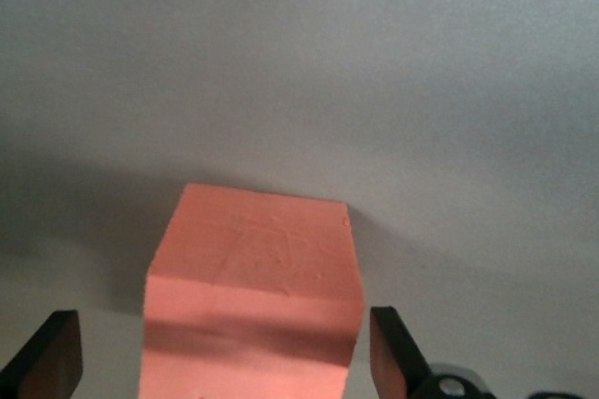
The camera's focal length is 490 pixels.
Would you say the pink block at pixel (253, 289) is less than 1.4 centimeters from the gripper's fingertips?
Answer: No
